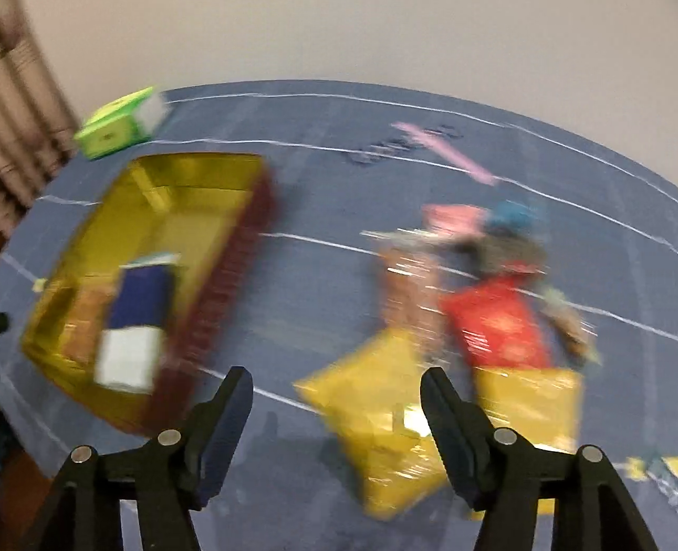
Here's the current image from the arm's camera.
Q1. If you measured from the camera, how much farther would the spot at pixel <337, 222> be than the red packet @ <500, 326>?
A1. Something like 82 millimeters.

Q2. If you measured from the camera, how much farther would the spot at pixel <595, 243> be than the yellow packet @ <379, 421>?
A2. Something like 78 millimeters.

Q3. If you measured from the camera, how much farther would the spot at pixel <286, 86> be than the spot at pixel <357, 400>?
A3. Something like 249 millimeters.

